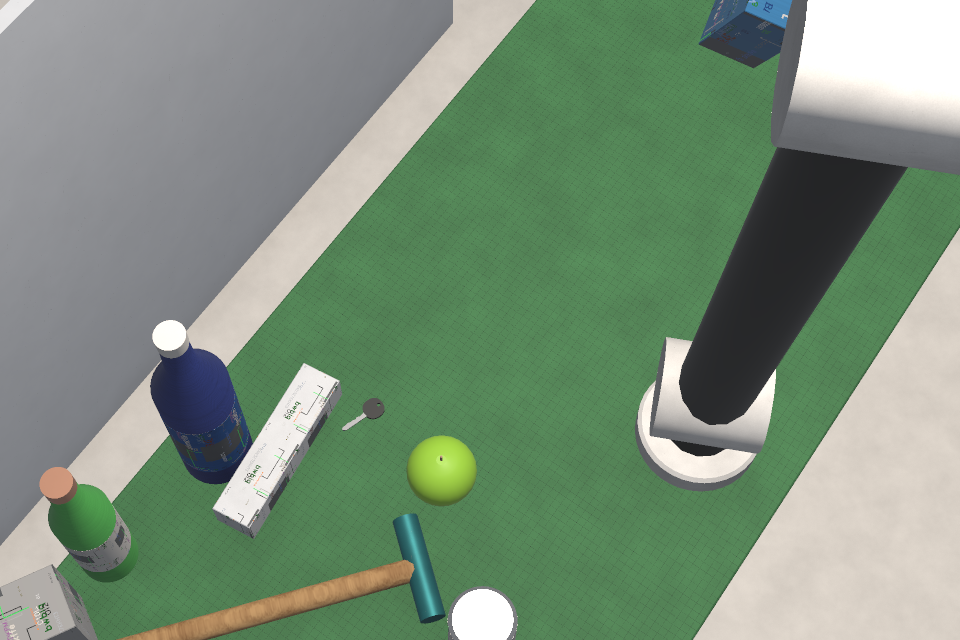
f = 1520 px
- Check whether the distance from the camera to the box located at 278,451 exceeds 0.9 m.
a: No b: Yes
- b: Yes
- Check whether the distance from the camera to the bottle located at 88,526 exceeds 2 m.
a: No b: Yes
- a: No
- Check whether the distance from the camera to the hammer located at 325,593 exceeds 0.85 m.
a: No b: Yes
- b: Yes
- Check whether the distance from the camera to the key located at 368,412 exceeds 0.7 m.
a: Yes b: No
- a: Yes
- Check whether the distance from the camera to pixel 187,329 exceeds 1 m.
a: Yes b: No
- a: Yes
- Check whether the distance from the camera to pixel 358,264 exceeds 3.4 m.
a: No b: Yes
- a: No
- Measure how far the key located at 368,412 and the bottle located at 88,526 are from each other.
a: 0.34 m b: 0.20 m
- a: 0.34 m
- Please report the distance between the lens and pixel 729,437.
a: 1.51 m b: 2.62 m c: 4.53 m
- a: 1.51 m
